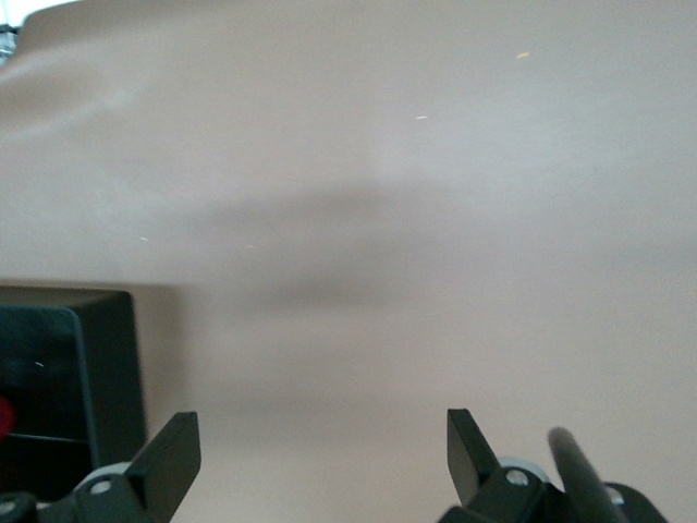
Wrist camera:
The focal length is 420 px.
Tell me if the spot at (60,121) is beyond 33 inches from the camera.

No

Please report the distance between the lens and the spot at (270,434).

54.7 centimeters

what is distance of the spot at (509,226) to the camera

45.0 centimeters

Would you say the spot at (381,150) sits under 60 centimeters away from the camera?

Yes

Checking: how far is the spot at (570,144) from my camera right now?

42.5 centimeters

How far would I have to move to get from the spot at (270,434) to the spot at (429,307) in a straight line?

26.8 centimeters

